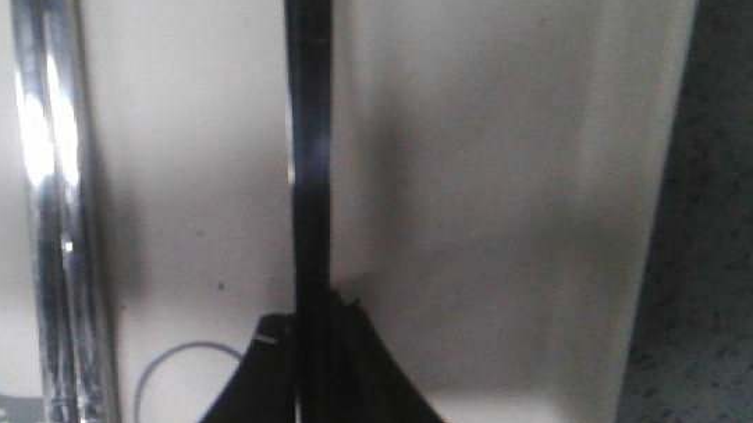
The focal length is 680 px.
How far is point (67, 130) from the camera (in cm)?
11.6
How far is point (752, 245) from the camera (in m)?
0.12
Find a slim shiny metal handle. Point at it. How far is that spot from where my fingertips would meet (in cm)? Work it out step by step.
Where the fingertips would meet: pixel (321, 366), depth ≈ 11.7 cm
Slim shiny metal handle: pixel (74, 333), depth ≈ 12.9 cm
Forward = object depth - fingertip depth = 12.9 - 11.7 = 1.2 cm
Right of the fingertips ≈ -4.6 cm
Down from the fingertips ≈ -0.3 cm
Total distance = √(forward² + right² + down²) = √(1.2² + (-4.6)² + (-0.3)²) = 4.8 cm
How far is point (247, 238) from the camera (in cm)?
12.4
